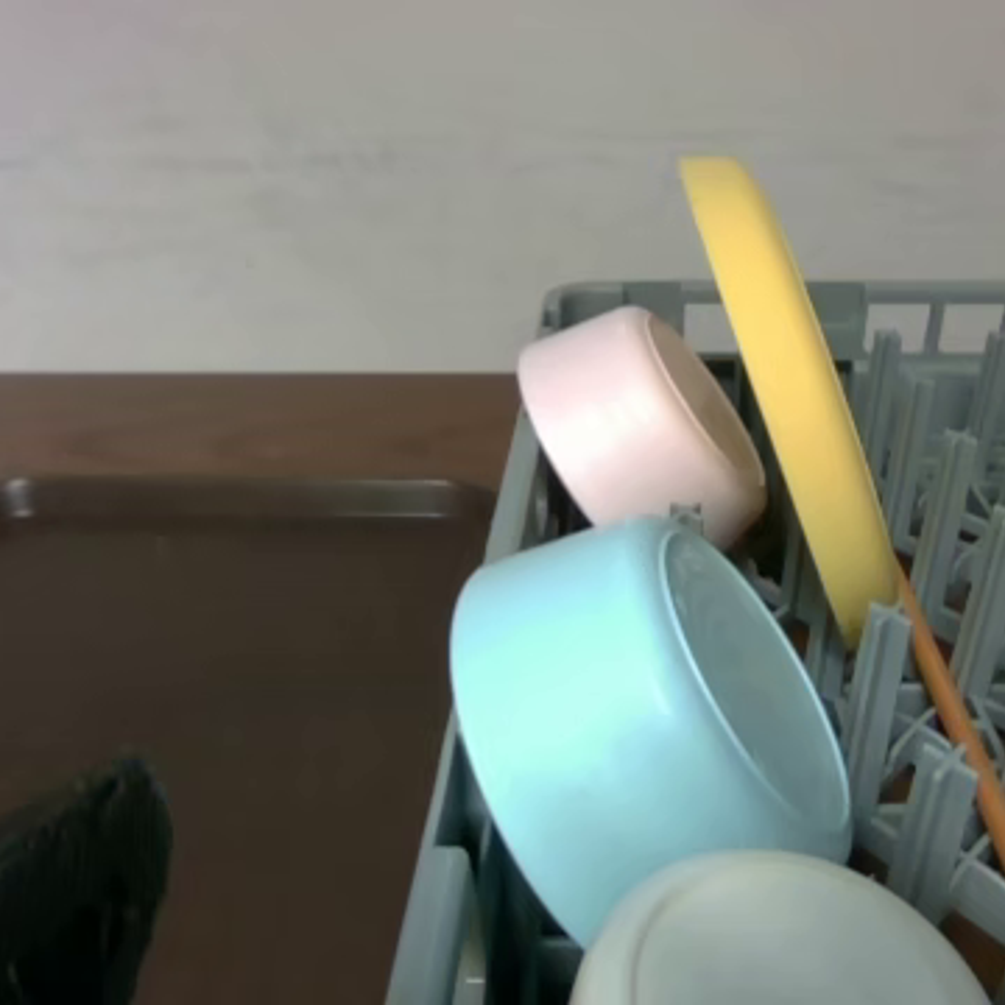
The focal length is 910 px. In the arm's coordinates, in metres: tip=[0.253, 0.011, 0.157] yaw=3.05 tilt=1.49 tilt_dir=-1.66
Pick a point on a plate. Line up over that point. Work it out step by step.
Plate: at (785, 392)
Going straight down, the gripper lands: below the image
Offset right in the image: about 0.050 m
Offset up in the image: about 0.158 m
Image right, in the arm's axes = (cos(yaw), sin(yaw)) = (cos(3.05), sin(3.05)) = (-0.996, 0.091)
Image up, in the arm's axes = (-sin(yaw), cos(yaw)) = (-0.091, -0.996)
Move = offset right * image right + offset up * image up = 0.050 * (-0.996, 0.091) + 0.158 * (-0.091, -0.996) = (-0.064, -0.153) m
Goal = tip + move = (0.253, 0.011) + (-0.064, -0.153) = (0.189, -0.142) m
Length of the move = sqrt((-0.064)^2 + (-0.153)^2) = 0.166 m
Lined up already (within 0.02 m)? 0.166 >= 0.02, so no
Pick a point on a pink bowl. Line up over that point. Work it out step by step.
Pink bowl: at (640, 420)
Going straight down, the gripper lands: below the image
Offset right in the image: about 0.014 m
Offset up in the image: about 0.225 m
Image right, in the arm's axes = (cos(yaw), sin(yaw)) = (cos(3.05), sin(3.05)) = (-0.996, 0.091)
Image up, in the arm's axes = (-sin(yaw), cos(yaw)) = (-0.091, -0.996)
Move = offset right * image right + offset up * image up = 0.014 * (-0.996, 0.091) + 0.225 * (-0.091, -0.996) = (-0.034, -0.223) m
Goal = tip + move = (0.253, 0.011) + (-0.034, -0.223) = (0.219, -0.212) m
Length of the move = sqrt((-0.034)^2 + (-0.223)^2) = 0.226 m
Lined up already (within 0.02 m)? 0.226 >= 0.02, so no
